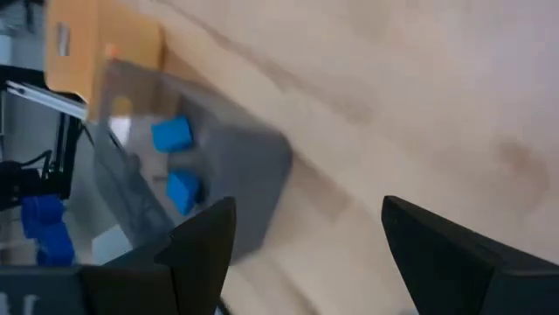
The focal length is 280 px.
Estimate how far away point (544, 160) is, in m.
0.129
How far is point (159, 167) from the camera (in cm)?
35.0
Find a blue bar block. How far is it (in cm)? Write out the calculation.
Pixel: (171, 135)
Edges: (153, 140), (189, 131)
Span in the image = √((189 − 153)² + (140 − 131)²) = 37 px
Physical span ≈ 4.1 cm
Depth = focal length × physical span / span in the image = 280 × 4.1 / 37 = 31.0 cm
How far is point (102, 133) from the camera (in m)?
0.294
